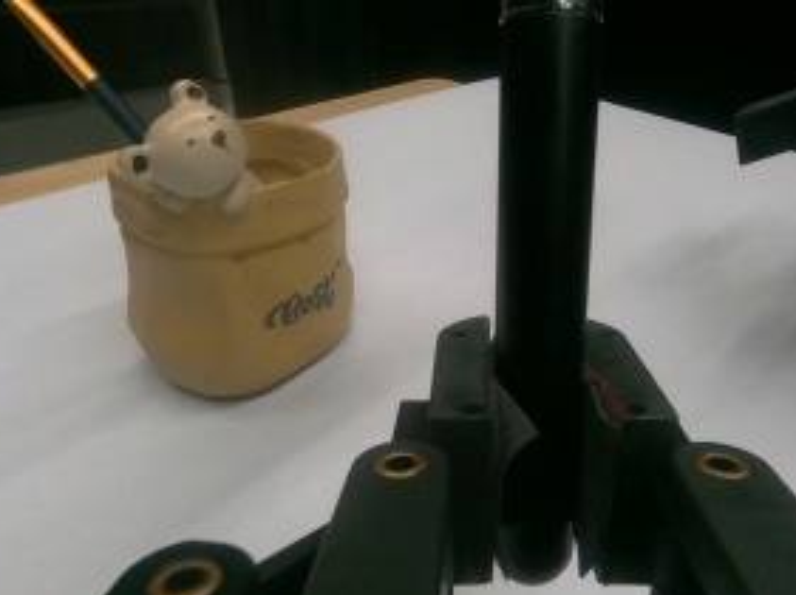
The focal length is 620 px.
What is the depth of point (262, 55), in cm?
196.0
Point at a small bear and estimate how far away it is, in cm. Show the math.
Location: (188, 162)
Edges: (160, 199), (233, 120)
Size in pixels = √((233 − 160)² + (199 − 120)²) = 108 px
Actual size ≈ 3.1 cm
Depth = focal length × actual size / size in pixels = 620 × 3.1 / 108 = 17.8 cm
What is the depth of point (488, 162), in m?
0.429
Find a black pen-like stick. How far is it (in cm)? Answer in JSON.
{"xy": [69, 60], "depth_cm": 19.3}
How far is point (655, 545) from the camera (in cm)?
7.5
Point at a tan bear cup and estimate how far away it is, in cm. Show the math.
Location: (236, 247)
Edges: (127, 251), (343, 221)
Size in pixels = √((343 − 127)² + (251 − 221)²) = 218 px
Actual size ≈ 7.2 cm
Depth = focal length × actual size / size in pixels = 620 × 7.2 / 218 = 20.5 cm
